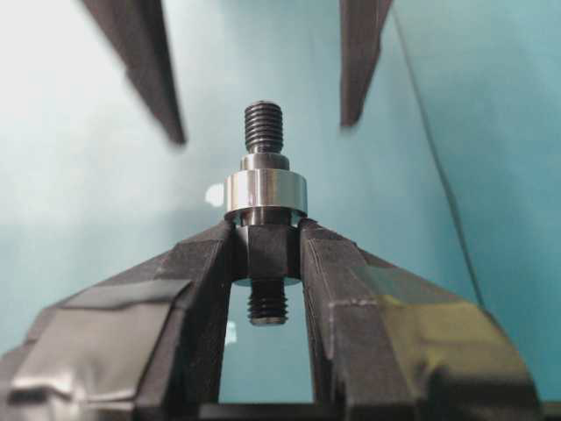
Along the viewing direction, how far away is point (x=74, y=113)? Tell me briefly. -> 0.401 m.
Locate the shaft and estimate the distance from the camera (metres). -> (x=265, y=220), 0.134 m
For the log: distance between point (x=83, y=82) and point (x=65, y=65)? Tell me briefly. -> ~0.024 m
